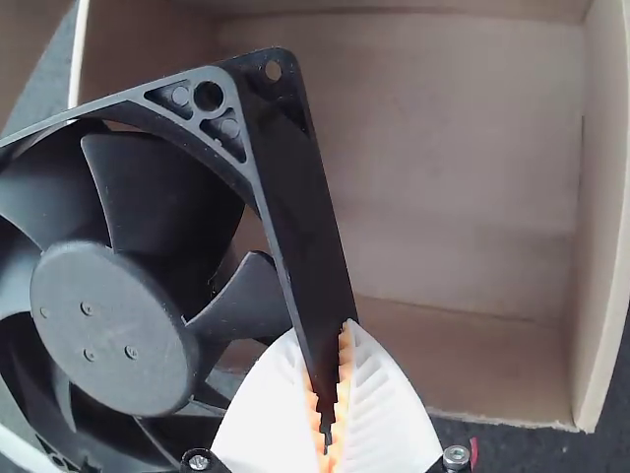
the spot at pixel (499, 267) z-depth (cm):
20.7
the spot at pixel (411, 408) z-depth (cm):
11.2
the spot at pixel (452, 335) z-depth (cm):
19.5
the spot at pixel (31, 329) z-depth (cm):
15.9
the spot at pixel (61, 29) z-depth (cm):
27.7
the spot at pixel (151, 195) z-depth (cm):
12.6
